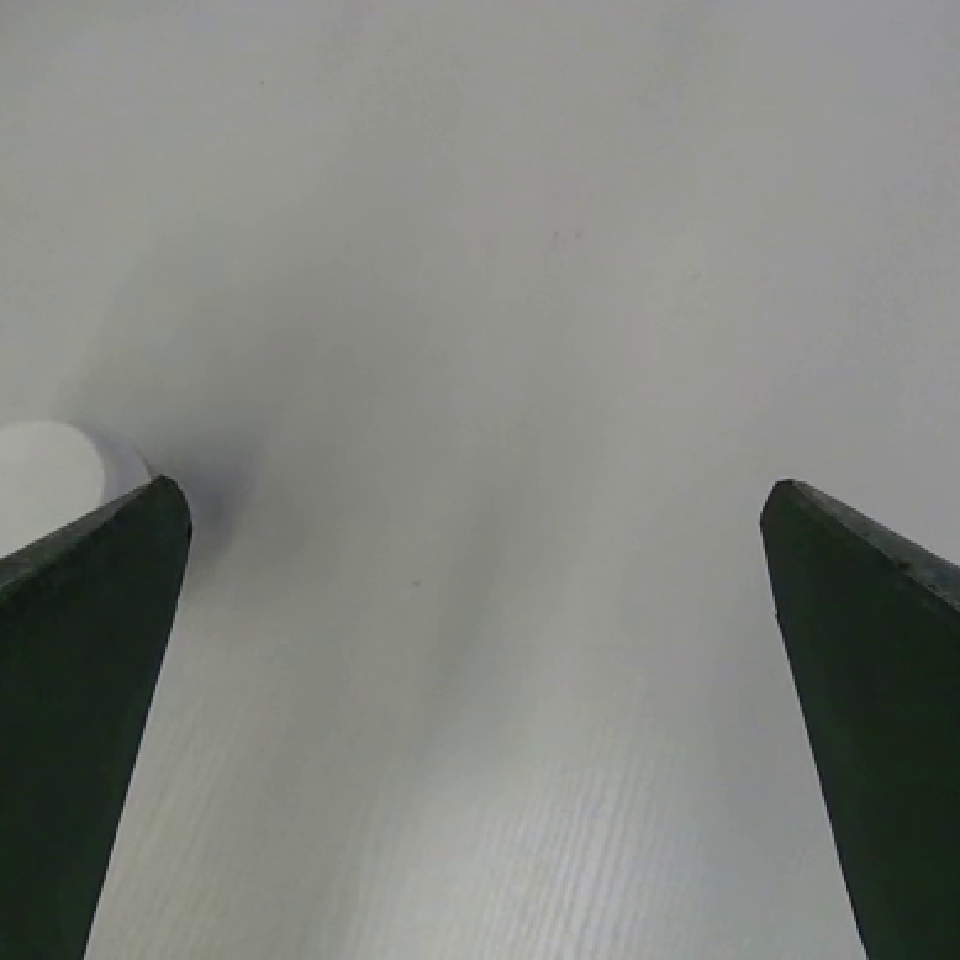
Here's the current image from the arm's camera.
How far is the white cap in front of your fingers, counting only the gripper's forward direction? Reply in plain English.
Ignoring sideways offset, the white cap is ahead of the fingertips along the gripper's pointing direction by 2.6 inches.

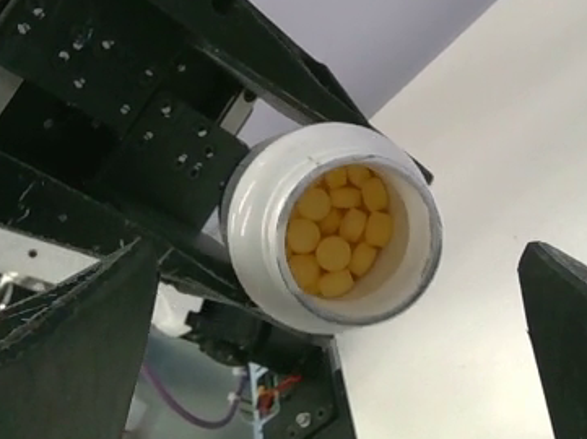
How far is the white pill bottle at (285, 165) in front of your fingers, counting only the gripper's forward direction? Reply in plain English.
Ignoring sideways offset, the white pill bottle is ahead of the fingertips along the gripper's pointing direction by 0.4 inches.

